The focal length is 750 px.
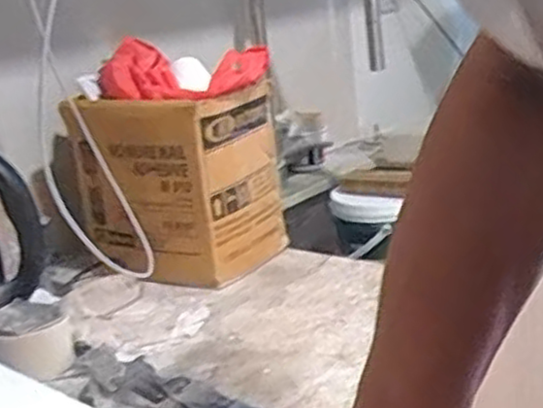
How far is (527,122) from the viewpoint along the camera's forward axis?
33.9 centimetres

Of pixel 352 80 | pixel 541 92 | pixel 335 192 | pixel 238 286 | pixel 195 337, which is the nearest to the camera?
pixel 541 92

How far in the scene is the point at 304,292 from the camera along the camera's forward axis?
2.912 feet

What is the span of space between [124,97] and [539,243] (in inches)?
25.85

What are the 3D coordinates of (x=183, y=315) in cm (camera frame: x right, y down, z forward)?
(-9.7, 12.3, 84.0)

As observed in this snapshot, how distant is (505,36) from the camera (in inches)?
11.88

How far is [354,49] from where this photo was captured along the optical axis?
5.300 ft

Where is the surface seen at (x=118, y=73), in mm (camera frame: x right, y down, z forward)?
(-185, -158, 919)

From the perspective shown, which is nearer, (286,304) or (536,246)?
(536,246)

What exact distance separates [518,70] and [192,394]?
1.517ft

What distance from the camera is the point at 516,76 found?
0.340 meters

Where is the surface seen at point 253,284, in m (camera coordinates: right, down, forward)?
(-0.022, 0.098, 0.921)

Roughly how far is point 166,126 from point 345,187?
1.433ft

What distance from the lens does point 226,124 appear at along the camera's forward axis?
2.929 ft

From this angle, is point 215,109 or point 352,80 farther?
point 352,80

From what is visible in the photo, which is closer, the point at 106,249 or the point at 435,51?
the point at 106,249

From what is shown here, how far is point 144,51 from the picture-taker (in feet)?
3.280

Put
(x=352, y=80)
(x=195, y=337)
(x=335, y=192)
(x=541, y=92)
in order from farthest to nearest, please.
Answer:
(x=352, y=80) → (x=335, y=192) → (x=195, y=337) → (x=541, y=92)

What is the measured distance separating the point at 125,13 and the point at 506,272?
1284mm

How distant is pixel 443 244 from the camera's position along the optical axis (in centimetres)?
34.3

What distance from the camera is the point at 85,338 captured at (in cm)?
77.3

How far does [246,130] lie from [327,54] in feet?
2.231

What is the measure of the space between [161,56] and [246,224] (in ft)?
0.793
